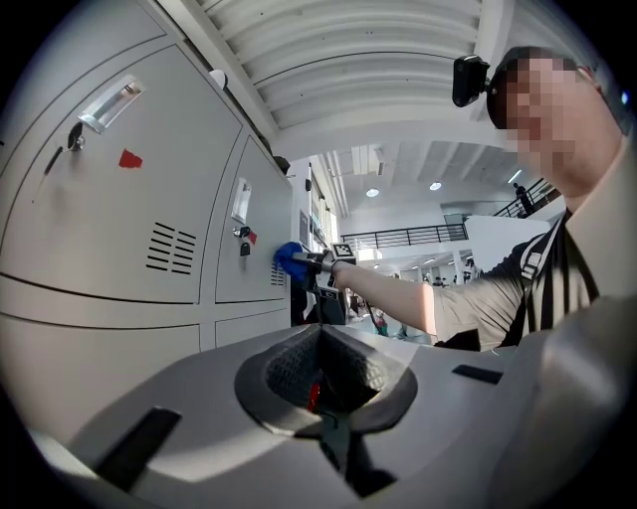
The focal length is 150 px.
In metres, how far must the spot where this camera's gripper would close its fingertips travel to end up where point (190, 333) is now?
0.208

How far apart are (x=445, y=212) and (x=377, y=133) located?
616.2 cm

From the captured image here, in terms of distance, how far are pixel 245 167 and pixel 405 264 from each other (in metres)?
6.506

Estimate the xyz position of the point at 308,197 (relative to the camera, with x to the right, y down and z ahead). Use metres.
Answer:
(-0.150, -0.860, 2.223)

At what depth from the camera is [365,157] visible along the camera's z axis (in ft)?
12.298

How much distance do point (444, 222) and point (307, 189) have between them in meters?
5.925

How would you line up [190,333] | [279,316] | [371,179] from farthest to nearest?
[371,179] > [279,316] > [190,333]

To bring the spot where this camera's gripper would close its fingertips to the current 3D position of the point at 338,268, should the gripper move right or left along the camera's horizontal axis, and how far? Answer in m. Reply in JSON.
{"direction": "right", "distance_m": 0.049}

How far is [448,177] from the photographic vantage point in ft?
13.788

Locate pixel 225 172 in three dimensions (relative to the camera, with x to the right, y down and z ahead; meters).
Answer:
(-0.187, -0.164, 0.255)

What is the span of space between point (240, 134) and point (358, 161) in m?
4.517

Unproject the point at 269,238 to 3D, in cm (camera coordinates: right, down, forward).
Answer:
(-13.6, -4.2, 40.8)

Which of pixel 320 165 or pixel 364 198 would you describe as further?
pixel 364 198

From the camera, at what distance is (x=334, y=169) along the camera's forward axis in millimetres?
3878

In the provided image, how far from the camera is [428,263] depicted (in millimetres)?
5441

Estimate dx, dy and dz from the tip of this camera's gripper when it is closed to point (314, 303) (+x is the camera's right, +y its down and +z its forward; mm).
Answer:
(-36, 318, 954)

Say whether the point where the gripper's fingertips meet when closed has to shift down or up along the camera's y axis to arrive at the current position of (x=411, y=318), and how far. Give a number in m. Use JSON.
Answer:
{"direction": "down", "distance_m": 0.095}

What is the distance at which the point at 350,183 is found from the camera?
4.879 metres

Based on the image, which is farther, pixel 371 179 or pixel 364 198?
pixel 364 198

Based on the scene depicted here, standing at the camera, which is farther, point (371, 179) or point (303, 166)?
point (371, 179)

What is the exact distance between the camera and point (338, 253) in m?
0.427

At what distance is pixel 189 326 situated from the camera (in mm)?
164

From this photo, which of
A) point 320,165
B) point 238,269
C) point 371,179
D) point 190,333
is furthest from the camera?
point 371,179

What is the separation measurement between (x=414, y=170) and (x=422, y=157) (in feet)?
1.848

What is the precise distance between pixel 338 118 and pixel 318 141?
28.0 cm

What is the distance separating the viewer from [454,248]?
4.755 metres

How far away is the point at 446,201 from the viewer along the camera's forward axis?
4947mm
